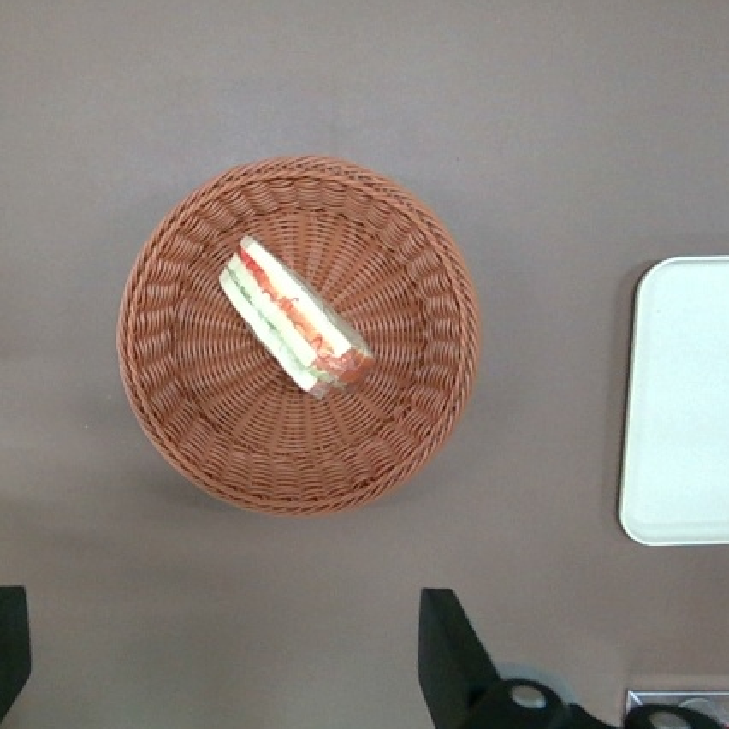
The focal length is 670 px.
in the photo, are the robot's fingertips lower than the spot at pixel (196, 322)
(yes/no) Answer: Yes.
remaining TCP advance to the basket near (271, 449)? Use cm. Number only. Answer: 42.7
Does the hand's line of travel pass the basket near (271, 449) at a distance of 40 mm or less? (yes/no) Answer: No.
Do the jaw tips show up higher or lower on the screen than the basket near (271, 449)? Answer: Lower.
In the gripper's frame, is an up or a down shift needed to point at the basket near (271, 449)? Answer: down
